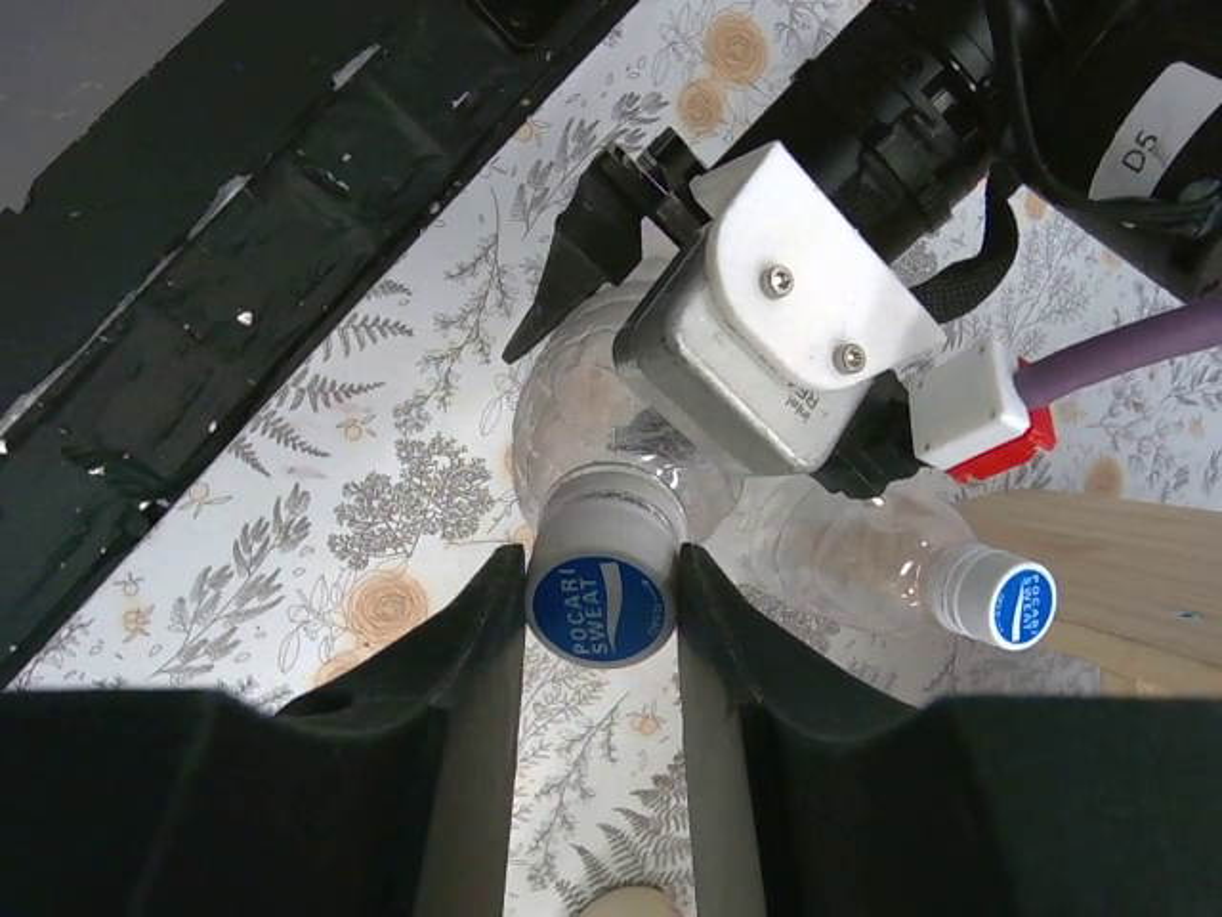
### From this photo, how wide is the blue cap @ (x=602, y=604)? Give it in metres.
Approximately 0.026 m

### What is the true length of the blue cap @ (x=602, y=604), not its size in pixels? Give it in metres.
Approximately 0.039 m

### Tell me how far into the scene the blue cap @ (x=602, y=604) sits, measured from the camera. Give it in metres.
Approximately 0.136 m

